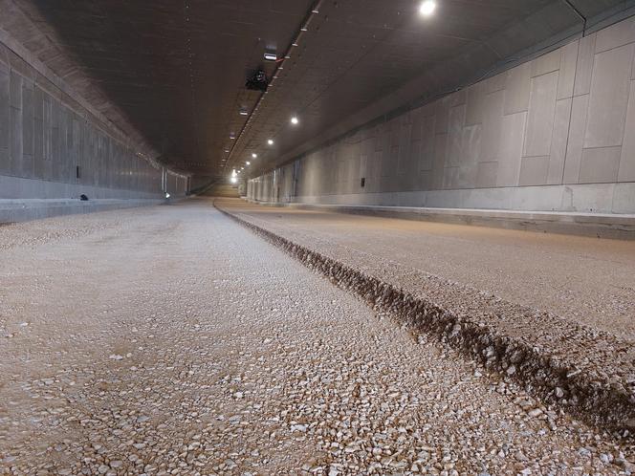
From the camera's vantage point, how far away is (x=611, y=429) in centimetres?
117

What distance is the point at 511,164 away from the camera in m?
11.1

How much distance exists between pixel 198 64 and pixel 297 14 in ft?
18.3

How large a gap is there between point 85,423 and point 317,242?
411 cm

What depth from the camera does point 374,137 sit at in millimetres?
20609

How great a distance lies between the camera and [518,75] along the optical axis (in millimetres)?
10984

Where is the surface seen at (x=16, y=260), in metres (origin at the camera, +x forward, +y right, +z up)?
(3.92, -3.05, -0.23)

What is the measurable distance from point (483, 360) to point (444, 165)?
44.5 ft

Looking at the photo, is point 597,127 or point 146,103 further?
point 146,103

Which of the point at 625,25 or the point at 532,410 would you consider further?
the point at 625,25

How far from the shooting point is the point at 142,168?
115 feet

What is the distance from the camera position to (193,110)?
2228 centimetres

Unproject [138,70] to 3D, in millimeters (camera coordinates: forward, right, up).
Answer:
(15453, -7164, 6706)

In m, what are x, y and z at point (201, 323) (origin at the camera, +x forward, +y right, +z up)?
(2.09, -0.63, -0.46)

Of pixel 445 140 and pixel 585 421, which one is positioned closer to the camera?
pixel 585 421

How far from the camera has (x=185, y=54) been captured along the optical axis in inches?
537

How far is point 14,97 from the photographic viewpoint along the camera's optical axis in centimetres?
1161

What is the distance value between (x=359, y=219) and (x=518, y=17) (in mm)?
7261

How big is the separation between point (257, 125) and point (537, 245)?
76.0ft

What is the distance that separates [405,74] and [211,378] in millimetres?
15742

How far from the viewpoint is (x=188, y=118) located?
24.4 meters

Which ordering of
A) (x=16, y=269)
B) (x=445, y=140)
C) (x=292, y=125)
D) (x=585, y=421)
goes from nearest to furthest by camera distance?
(x=585, y=421)
(x=16, y=269)
(x=445, y=140)
(x=292, y=125)

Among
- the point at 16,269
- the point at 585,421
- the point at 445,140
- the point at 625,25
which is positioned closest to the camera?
the point at 585,421
